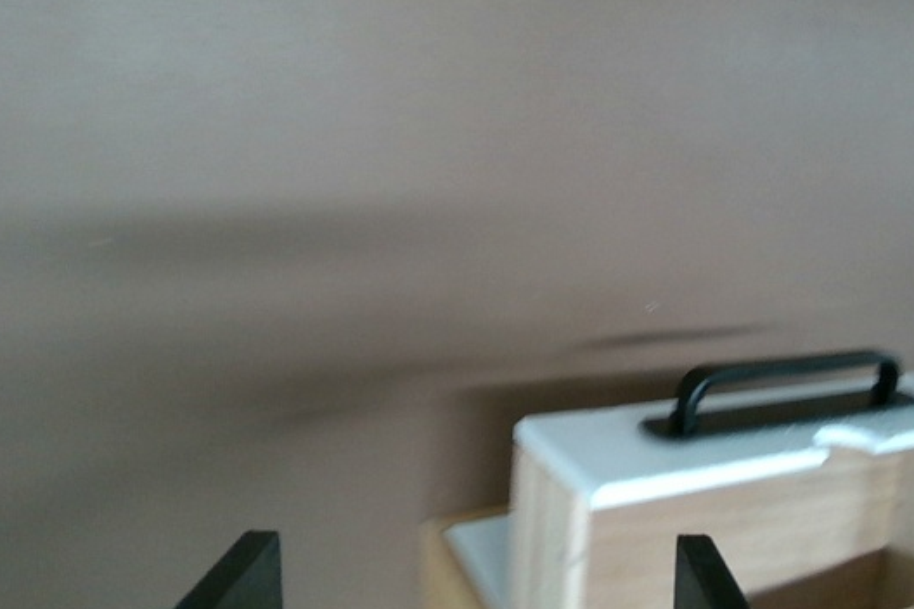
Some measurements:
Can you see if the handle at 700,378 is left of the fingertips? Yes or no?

No.

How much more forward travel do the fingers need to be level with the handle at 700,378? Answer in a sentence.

Only counting the approach direction, the handle at 700,378 is forward of the fingertip plane by 19.9 cm.

